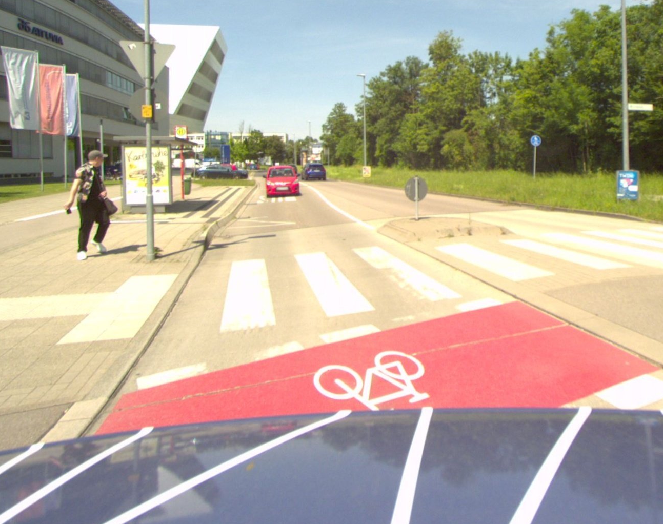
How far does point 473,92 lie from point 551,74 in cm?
1581

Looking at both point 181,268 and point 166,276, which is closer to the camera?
point 166,276

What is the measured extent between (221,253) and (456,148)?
40152 millimetres

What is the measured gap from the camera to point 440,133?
154 feet

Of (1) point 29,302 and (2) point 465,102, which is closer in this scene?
(1) point 29,302

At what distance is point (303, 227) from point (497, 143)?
97.3ft

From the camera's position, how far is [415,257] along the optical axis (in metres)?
8.11

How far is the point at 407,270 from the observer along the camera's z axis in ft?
23.9

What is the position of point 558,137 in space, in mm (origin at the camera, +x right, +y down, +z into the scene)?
(14522, -7688, 26787)

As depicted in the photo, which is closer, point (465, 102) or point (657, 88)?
point (657, 88)

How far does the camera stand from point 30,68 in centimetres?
2599

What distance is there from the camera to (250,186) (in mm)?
32773

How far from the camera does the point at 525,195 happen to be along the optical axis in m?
17.0

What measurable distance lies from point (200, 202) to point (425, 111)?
39676 millimetres

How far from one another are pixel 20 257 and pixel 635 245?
1144 centimetres

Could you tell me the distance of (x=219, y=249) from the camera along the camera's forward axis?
10806 mm

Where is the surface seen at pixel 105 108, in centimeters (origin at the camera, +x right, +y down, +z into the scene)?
(-2203, -1580, 5097)

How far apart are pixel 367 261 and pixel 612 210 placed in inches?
342

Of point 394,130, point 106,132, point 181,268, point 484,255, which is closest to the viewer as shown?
point 484,255

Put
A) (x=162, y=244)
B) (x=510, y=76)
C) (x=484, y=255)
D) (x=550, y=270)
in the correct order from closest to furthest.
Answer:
1. (x=550, y=270)
2. (x=484, y=255)
3. (x=162, y=244)
4. (x=510, y=76)

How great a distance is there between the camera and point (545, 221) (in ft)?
41.5

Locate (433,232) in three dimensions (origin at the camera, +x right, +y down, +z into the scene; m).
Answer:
(2.27, -0.62, 9.91)

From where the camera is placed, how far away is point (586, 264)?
683cm
